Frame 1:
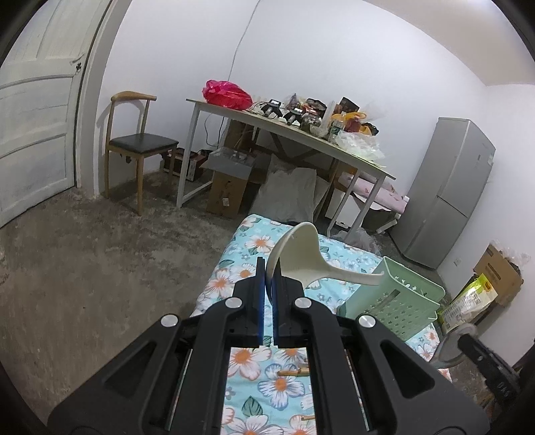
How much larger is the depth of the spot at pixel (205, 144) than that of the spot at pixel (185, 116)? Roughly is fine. 0.3 m.
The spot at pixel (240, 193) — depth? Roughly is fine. 1.4 m.
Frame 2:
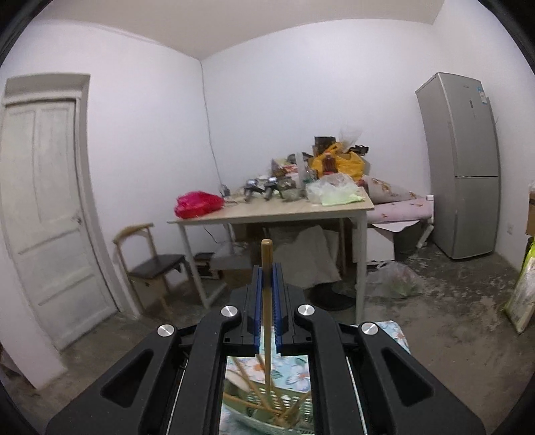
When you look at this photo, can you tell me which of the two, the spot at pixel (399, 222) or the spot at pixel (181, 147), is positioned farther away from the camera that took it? The spot at pixel (181, 147).
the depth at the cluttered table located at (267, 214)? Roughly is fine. 1.0 m.
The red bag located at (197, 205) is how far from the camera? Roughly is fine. 1.2 m.
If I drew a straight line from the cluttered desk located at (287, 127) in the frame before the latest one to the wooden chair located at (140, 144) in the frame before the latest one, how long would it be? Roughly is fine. 0.9 m.
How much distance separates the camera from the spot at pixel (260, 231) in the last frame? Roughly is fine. 2.1 m.
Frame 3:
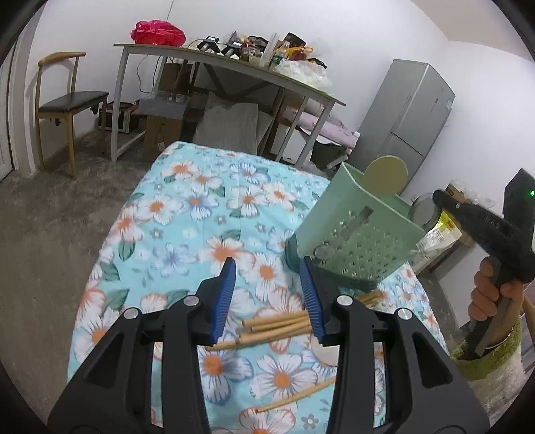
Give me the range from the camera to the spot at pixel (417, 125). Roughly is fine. 1.5 m.
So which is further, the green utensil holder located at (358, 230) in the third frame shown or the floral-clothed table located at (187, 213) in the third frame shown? The floral-clothed table.
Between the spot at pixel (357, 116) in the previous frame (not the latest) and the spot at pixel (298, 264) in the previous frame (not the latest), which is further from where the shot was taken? The spot at pixel (357, 116) in the previous frame (not the latest).
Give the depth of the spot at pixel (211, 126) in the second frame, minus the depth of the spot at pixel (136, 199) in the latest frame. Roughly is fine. 2.2 m.
